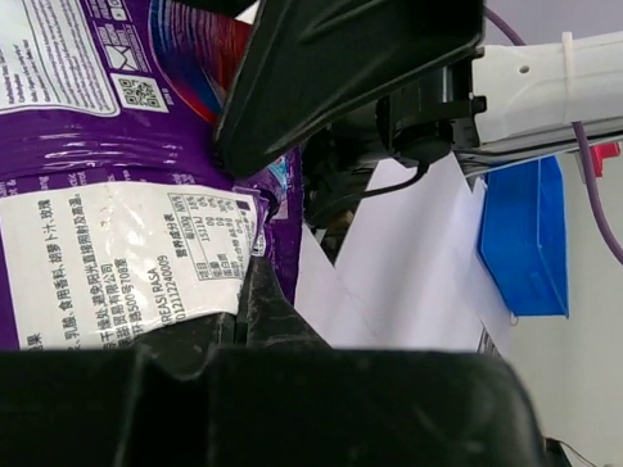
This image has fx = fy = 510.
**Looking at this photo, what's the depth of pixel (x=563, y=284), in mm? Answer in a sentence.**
The z-distance from the camera to pixel (x=563, y=284) is 890mm.

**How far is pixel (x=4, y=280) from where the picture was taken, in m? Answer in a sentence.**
Looking through the camera, pixel (x=4, y=280) is about 0.083m away.

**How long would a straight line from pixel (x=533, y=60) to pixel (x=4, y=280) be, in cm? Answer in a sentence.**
The distance separating pixel (x=533, y=60) and pixel (x=4, y=280) is roughly 39.7cm.

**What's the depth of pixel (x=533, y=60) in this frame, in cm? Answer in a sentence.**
The camera sees pixel (x=533, y=60) at a depth of 38.5cm.

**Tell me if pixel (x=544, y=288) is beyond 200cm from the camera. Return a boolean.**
False

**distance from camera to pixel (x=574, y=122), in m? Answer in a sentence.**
Relative to the camera, pixel (x=574, y=122) sits at a depth of 0.406m.

